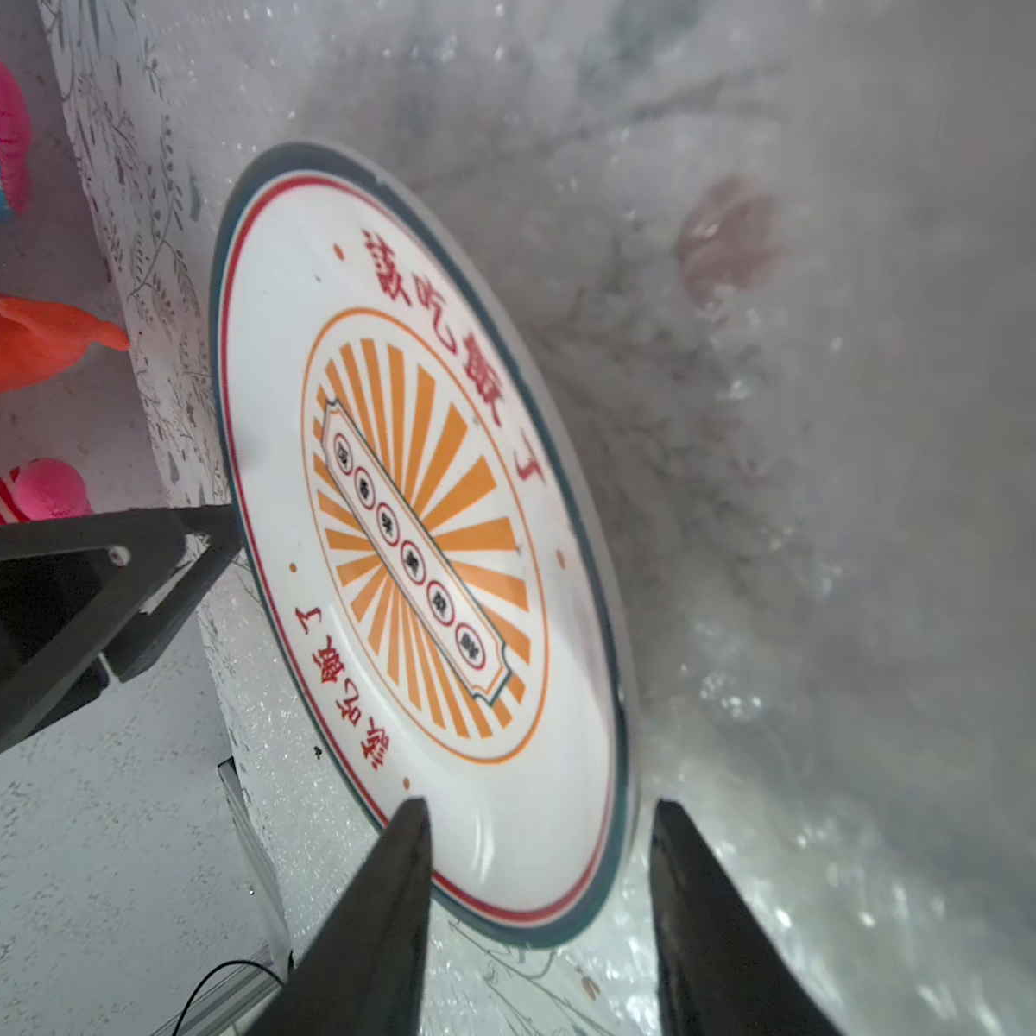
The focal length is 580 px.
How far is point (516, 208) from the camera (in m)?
0.104
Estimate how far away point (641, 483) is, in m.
0.099
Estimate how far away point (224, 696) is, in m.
0.475
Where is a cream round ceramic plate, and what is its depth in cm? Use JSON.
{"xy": [411, 490], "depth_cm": 14.2}
